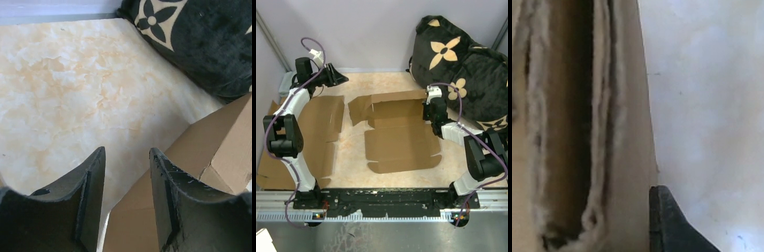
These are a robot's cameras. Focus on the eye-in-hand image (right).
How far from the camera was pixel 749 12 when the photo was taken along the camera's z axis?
23.3cm

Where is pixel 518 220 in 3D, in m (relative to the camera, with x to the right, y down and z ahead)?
(-0.042, 0.033, 0.158)

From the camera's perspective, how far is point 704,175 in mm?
218

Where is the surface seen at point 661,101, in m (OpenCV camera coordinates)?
(0.012, -0.012, 0.227)

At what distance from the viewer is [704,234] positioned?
0.21 metres

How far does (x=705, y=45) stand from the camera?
232mm

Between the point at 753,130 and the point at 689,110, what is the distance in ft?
0.11

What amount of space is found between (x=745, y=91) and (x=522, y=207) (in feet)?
0.41

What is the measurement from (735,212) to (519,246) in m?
0.10

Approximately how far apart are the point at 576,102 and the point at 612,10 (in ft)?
0.04

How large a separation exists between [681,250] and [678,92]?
0.14 meters

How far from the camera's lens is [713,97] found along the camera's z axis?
22.6cm

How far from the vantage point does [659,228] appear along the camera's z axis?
0.10 m

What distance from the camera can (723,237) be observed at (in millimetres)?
211

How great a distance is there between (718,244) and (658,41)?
10.6cm

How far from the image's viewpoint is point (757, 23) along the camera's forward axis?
232mm

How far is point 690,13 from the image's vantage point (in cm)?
23.6

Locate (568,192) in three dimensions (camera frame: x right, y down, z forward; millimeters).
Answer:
(-7, 7, 49)
